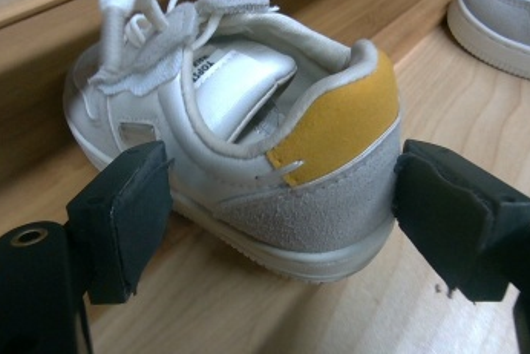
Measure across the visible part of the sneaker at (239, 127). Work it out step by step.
True size ≈ 7.7 cm
Endpoints: (199, 223), (286, 17)
Apparent size = √((286 - 199)² + (223 - 17)²) = 224 px
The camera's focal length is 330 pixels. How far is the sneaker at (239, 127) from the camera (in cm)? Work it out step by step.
Depth = focal length · true size / apparent size = 330 · 7.7 / 224 = 11.3 cm
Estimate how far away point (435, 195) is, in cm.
8.2
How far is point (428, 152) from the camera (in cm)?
8.8
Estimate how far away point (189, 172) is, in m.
0.103
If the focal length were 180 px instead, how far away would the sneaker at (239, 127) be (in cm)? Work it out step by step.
Depth = focal length · true size / apparent size = 180 · 7.7 / 224 = 6.2 cm
